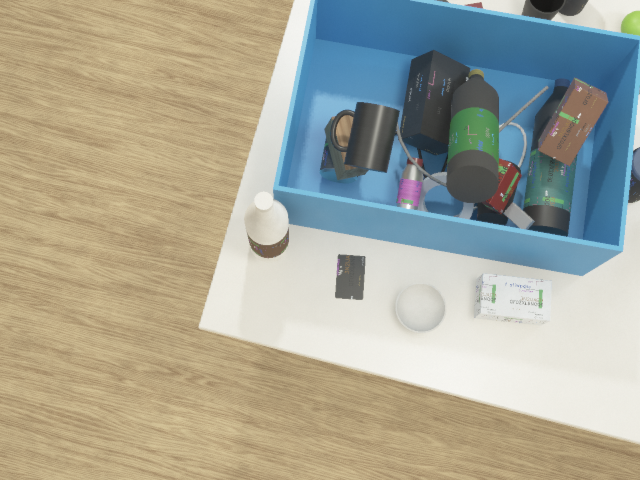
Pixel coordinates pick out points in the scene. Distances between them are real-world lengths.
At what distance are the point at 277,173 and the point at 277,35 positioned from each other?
1.40 m

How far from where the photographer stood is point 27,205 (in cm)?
265.6

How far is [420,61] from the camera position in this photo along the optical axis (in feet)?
5.62

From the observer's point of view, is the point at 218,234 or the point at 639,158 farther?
the point at 218,234

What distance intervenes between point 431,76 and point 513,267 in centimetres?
39.8

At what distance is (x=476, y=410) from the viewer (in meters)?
2.55

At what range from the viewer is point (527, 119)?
177.5 centimetres

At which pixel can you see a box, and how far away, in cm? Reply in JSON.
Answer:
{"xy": [430, 101], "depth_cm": 166.9}

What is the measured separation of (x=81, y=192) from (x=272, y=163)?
1.12 m

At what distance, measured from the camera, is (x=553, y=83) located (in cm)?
179.5

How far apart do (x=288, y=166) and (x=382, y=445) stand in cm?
113.9

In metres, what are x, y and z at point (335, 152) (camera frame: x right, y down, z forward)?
(0.029, -0.161, 1.630)

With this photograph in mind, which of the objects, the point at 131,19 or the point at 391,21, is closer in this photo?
the point at 391,21

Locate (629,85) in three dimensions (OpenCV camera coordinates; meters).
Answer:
(0.557, -0.278, 1.596)

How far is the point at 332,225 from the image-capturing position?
166.9 centimetres

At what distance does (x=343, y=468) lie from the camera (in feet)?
8.21

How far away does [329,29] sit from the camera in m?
1.75
